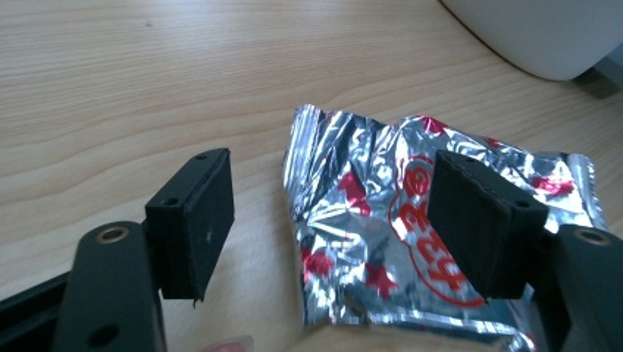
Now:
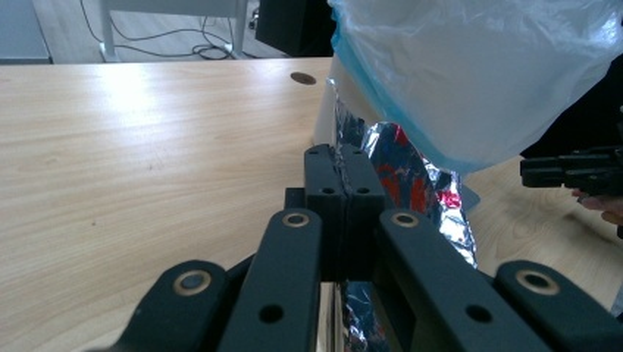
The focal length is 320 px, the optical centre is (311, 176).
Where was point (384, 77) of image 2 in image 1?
out of view
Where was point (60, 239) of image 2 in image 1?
[107, 35]
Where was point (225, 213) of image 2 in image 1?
[316, 40]
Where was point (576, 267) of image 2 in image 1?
out of view
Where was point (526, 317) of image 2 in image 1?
on the gripper
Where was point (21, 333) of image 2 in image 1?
[65, 132]
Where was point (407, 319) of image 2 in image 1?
on the gripper
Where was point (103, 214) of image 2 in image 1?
[160, 16]
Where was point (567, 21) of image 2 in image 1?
out of view
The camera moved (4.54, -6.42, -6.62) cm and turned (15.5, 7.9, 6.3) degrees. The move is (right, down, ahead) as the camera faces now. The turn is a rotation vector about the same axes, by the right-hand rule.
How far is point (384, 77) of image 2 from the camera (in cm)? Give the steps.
Same point in image 1: out of view, so can't triangulate
Depth: about 27.2 cm
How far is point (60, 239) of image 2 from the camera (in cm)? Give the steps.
Same point in image 1: (107, 35)
Lens distortion: small
With the camera's turn undone = (107, 35) rotated by (-15.5, -7.9, -6.3) degrees = (46, 146)
Disparity in y = 146 - 239 = -93 px
Pixels from centre = 146 - 176 = -30 px
Depth = (focal length * move down - pixels from centre * move ahead) / disparity = (320 * (-6.42) - (-30) * (-6.62)) / (-93) = (-2054.4 - 198.6) / (-93) = -2253 / (-93) = 24.2 cm
